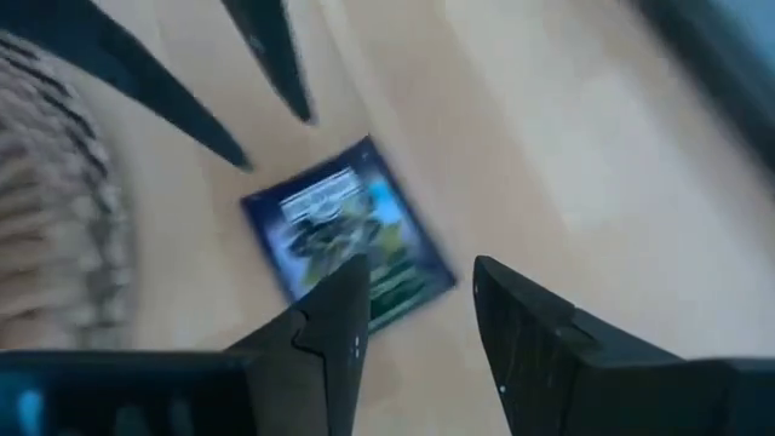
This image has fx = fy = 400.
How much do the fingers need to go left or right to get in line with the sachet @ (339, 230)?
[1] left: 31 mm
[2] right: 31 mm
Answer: 1
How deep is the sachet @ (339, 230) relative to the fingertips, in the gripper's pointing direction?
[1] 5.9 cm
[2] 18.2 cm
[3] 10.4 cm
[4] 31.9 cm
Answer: 1
